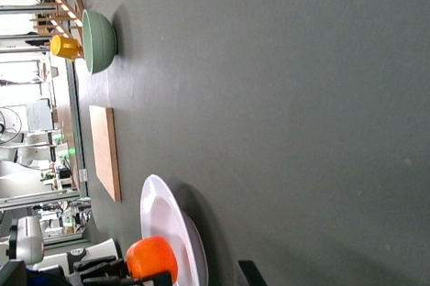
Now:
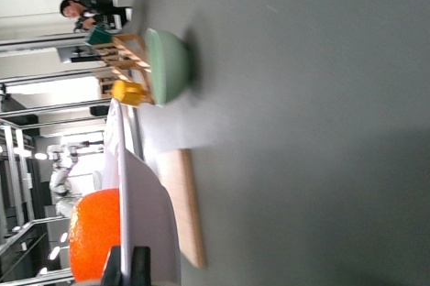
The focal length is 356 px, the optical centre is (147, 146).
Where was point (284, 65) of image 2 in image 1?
[166, 78]
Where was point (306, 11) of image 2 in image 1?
[177, 51]
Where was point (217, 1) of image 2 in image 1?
[134, 8]
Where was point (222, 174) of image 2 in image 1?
[133, 135]
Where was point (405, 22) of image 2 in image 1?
[208, 84]
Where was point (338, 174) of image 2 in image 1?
[184, 153]
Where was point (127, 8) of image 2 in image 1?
out of view
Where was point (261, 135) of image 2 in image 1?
[154, 116]
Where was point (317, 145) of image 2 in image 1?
[178, 133]
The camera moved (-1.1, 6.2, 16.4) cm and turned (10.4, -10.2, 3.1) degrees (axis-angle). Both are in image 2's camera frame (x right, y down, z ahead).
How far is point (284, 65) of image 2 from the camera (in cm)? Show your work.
In image 1: (166, 78)
Lens distortion: small
With the camera's turn undone = (166, 78) rotated by (-10.4, 10.2, -3.1) degrees = (228, 140)
Parallax in y = 140 − 65 = 75 px
Pixels from centre = 140 − 146 = -6 px
Depth = (focal length × move down − pixels from centre × move ahead) / parallax = (356 × 6.2 − (-6) × 16.4) / 75 = (2207.2 − (-98.4)) / 75 = 2305.6 / 75 = 30.7 cm
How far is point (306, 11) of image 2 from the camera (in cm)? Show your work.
In image 1: (177, 51)
Lens distortion: small
With the camera's turn undone = (177, 51) rotated by (-10.4, 10.2, -3.1) degrees = (237, 113)
Parallax in y = 113 − 11 = 102 px
Pixels from centre = 113 − 146 = -33 px
Depth = (focal length × move down − pixels from centre × move ahead) / parallax = (356 × 6.2 − (-33) × 16.4) / 102 = (2207.2 − (-541.2)) / 102 = 2748.4 / 102 = 26.9 cm
